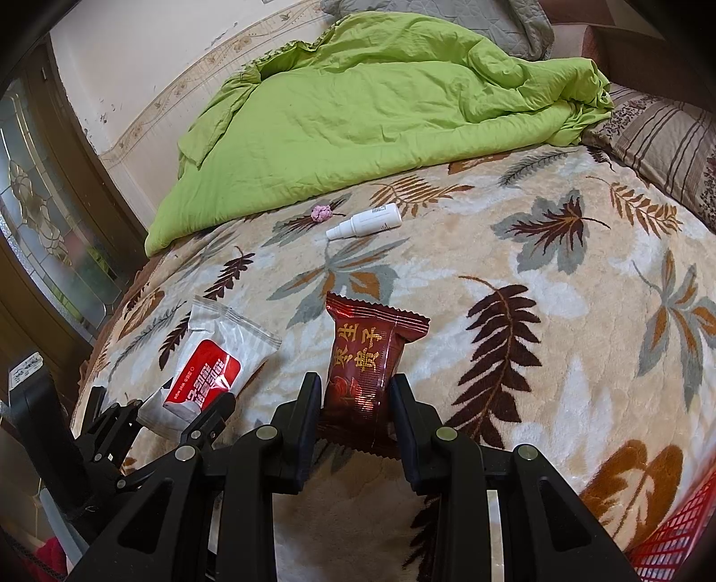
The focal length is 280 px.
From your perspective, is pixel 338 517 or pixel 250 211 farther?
pixel 250 211

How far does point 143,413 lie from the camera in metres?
0.149

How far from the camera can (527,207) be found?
0.880 ft

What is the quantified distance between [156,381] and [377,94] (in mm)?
667

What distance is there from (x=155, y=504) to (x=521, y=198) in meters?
0.407

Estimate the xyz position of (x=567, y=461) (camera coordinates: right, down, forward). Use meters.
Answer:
(0.122, 0.086, 0.103)

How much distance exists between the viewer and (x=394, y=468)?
0.476ft

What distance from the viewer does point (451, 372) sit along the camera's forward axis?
17.5 centimetres

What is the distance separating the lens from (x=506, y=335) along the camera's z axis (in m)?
0.178

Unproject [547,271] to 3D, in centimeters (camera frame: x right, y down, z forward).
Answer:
(17.5, -3.5, 20.1)

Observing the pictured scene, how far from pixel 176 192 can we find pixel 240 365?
0.684 m

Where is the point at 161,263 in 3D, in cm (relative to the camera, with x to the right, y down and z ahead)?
(-55.1, -13.3, 64.2)

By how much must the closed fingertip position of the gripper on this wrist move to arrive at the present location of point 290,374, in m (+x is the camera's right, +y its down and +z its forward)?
(-0.055, 0.018, 0.097)

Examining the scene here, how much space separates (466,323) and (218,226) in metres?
0.611

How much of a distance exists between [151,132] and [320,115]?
0.861 metres

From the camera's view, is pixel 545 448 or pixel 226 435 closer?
pixel 545 448

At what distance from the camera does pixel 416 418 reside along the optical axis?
0.085 m

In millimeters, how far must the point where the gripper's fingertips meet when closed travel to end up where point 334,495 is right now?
83

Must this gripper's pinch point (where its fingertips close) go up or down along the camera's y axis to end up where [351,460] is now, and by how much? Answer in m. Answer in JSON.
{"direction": "down", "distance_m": 0.059}

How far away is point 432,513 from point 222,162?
0.726 meters

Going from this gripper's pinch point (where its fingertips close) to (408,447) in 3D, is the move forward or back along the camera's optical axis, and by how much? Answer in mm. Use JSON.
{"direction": "back", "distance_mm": 54}

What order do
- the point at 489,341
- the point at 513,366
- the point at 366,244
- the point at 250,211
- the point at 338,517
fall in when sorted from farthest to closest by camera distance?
the point at 250,211 → the point at 366,244 → the point at 489,341 → the point at 513,366 → the point at 338,517

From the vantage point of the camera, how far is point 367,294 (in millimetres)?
269

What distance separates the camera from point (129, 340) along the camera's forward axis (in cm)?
41.6

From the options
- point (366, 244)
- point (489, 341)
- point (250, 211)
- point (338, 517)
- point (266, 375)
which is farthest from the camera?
point (250, 211)

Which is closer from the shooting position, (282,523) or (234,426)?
(282,523)

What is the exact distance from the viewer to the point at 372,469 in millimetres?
149
